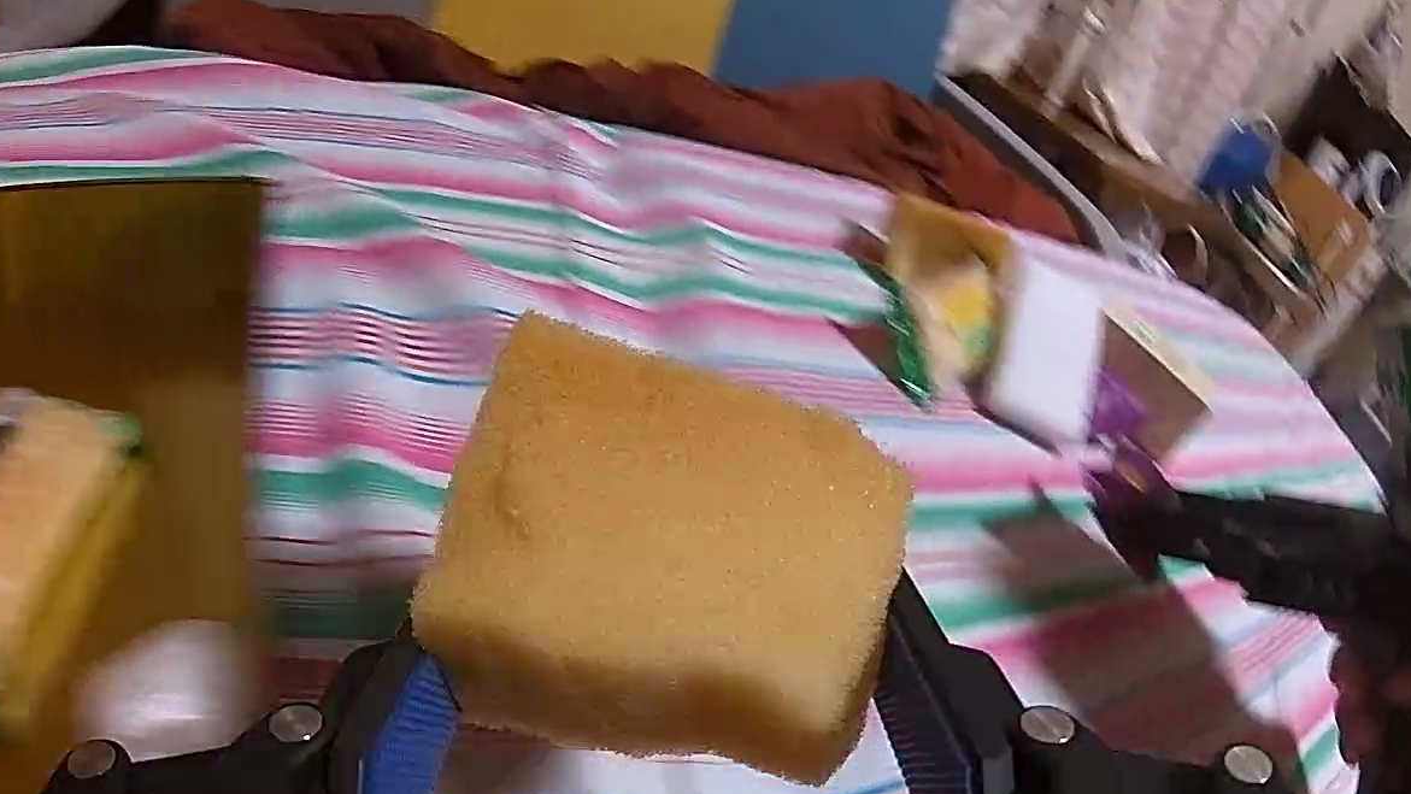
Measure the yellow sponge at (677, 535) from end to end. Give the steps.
Actual span ≈ 5.4 cm
Opposite edges: (610, 748), (727, 379)
Span in pixels = √((727 - 610)² + (748 - 379)²) = 387 px
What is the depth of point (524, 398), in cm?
10.2
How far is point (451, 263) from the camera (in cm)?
27.4
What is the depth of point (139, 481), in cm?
17.9
